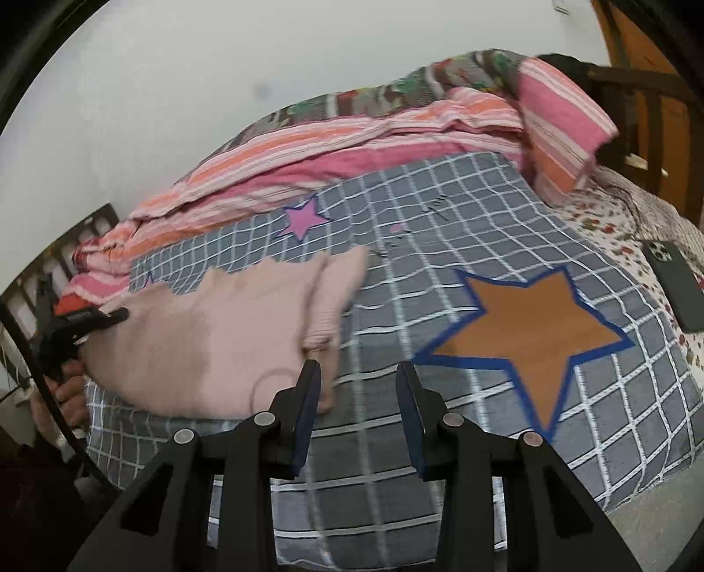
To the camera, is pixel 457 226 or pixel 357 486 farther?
pixel 457 226

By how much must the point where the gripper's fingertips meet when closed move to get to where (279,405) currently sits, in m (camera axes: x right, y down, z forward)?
(-0.028, 0.000, -0.044)

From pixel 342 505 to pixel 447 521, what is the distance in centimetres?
13.3

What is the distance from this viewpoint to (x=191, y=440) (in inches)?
2.45

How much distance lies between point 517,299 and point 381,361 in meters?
0.132

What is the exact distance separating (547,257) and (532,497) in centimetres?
28.1

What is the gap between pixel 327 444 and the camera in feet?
0.559

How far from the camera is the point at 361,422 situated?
0.575 ft

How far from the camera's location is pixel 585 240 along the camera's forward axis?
10.08 inches

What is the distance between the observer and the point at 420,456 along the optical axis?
6.9 centimetres

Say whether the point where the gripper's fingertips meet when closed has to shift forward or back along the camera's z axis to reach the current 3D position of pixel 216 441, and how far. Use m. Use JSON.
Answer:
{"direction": "back", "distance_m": 0.061}

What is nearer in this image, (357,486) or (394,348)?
(357,486)

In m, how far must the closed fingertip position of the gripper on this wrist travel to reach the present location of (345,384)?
0.072

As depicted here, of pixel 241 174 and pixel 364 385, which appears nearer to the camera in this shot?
pixel 364 385

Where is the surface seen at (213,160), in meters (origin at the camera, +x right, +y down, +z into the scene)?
(-0.380, -0.368, 0.572)

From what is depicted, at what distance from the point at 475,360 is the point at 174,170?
1157 millimetres

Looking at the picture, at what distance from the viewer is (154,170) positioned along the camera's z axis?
0.803 m

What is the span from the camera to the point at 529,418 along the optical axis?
0.146 metres

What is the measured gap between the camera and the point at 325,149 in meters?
0.488

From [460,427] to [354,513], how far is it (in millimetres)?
125

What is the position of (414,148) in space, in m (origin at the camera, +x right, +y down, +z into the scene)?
(0.111, -0.294, 0.459)

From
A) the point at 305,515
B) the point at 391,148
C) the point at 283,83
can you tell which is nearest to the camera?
the point at 305,515

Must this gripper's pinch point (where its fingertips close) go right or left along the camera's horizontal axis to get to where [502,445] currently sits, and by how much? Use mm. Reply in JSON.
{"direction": "right", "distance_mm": 44}

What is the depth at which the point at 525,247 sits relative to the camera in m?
0.276

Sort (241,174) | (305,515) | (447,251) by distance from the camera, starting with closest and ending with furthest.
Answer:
(305,515) < (447,251) < (241,174)

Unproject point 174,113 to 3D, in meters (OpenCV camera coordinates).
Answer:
(-0.690, -0.704, 0.658)

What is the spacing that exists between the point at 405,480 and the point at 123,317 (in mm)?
382
